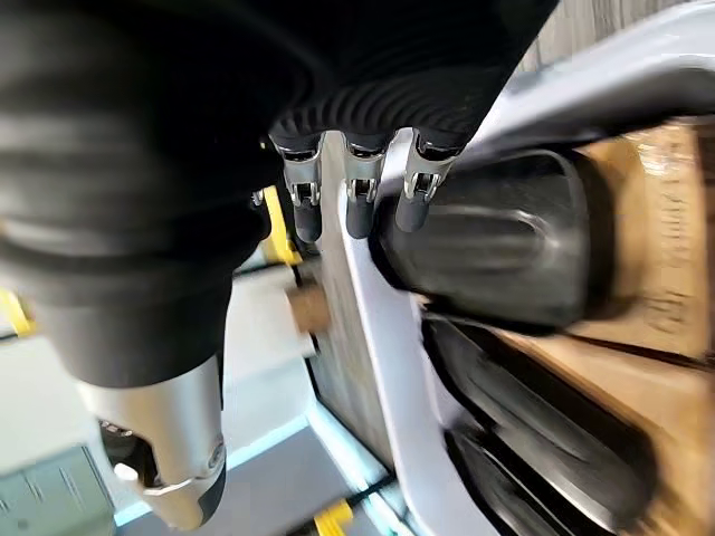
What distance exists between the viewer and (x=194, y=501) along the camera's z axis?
87mm

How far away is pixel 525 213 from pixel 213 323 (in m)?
0.249

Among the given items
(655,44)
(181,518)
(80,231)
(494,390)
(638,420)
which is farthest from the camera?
(494,390)

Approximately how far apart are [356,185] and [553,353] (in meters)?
0.226

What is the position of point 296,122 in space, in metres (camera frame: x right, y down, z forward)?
(-0.010, -0.037, 0.080)

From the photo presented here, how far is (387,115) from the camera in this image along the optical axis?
0.083m

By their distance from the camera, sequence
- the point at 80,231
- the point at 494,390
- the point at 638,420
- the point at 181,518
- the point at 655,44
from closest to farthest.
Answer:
the point at 80,231
the point at 181,518
the point at 655,44
the point at 638,420
the point at 494,390

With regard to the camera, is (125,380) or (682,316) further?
(682,316)

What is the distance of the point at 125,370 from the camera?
6.6 cm

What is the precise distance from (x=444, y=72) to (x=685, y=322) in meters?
0.224

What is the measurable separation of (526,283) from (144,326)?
0.271 m

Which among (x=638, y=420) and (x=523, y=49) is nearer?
(x=523, y=49)

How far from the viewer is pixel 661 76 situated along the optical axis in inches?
6.42

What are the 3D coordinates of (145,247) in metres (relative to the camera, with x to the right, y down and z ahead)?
(-0.031, -0.006, 0.057)

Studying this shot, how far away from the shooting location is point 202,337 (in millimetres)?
72

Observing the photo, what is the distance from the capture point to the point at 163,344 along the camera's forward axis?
0.067 m

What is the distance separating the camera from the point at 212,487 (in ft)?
0.299

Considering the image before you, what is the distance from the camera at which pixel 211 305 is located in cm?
7.1

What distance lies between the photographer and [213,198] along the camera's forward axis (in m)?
0.060

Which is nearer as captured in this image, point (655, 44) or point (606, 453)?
point (655, 44)

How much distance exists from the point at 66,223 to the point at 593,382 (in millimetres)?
319

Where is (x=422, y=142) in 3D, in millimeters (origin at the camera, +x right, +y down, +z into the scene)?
(27, -47, 117)

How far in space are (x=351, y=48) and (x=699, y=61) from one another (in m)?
0.186
